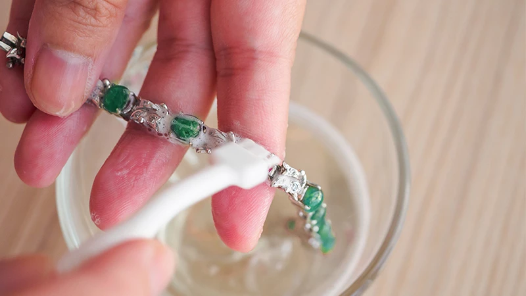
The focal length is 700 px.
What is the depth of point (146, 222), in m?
0.150
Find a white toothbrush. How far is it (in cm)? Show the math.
Position in the image: (183, 196)
Edges: (57, 269), (266, 150)
Span in pixels = sqrt((266 - 57)^2 + (269 - 150)^2) = 241 px
Physical span ≈ 5.6 cm
Depth = focal length * physical span / span in pixels = 700 * 5.6 / 241 = 16.3 cm
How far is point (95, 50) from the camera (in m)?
0.191
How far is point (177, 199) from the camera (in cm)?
15.8
